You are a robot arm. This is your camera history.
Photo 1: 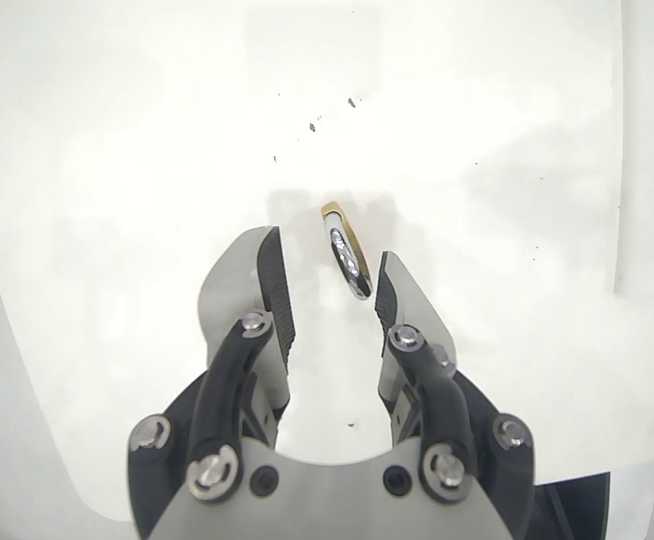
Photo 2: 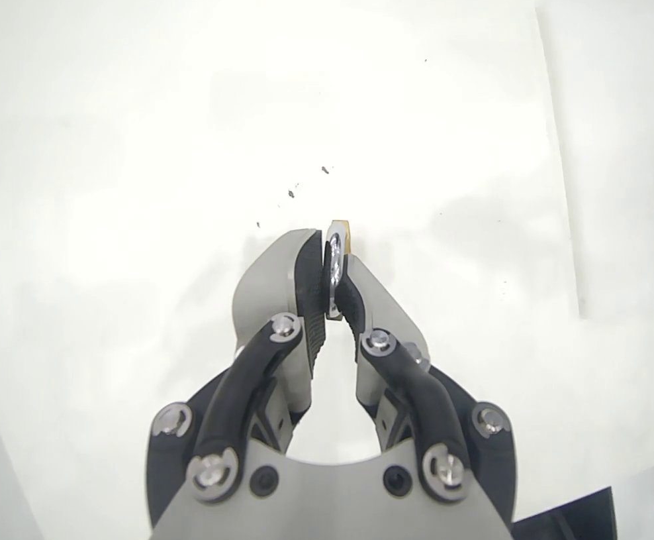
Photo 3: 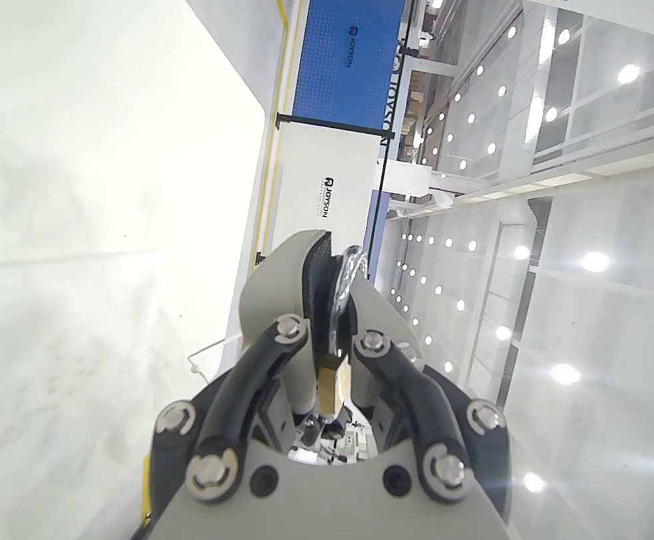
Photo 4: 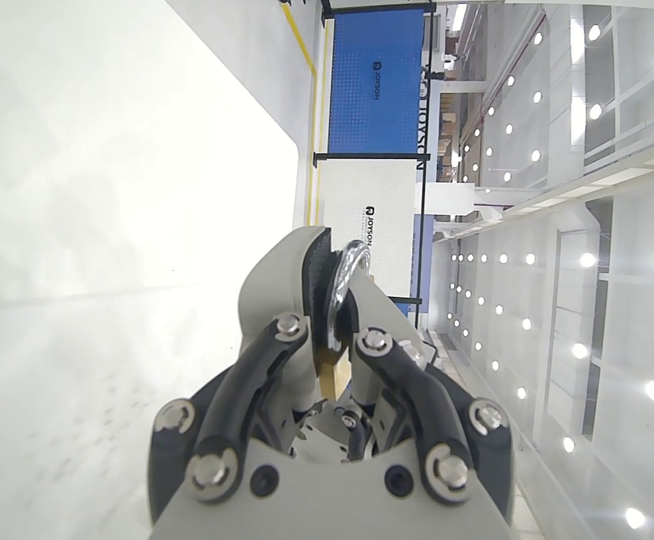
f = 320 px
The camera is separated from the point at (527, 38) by 6411 millimetres.
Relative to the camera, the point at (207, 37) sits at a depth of 1404 millimetres.
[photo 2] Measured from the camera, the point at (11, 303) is 182 millimetres away.
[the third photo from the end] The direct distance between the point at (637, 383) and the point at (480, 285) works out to 143 millimetres.
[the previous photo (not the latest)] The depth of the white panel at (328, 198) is 3214 millimetres.
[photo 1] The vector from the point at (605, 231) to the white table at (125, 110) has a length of 277 millimetres.
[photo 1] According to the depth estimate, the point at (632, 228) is 168 millimetres from the camera.
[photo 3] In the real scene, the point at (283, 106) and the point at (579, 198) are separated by 8096 millimetres, point to point.
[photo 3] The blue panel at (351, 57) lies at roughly 2910 millimetres from the camera.
